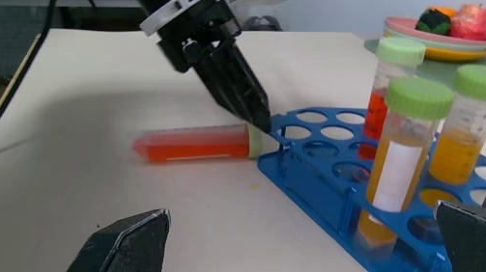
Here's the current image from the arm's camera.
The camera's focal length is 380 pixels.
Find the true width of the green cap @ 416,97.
3.3cm
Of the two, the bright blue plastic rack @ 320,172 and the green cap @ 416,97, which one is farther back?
The bright blue plastic rack
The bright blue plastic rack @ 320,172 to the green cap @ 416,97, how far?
9.3cm
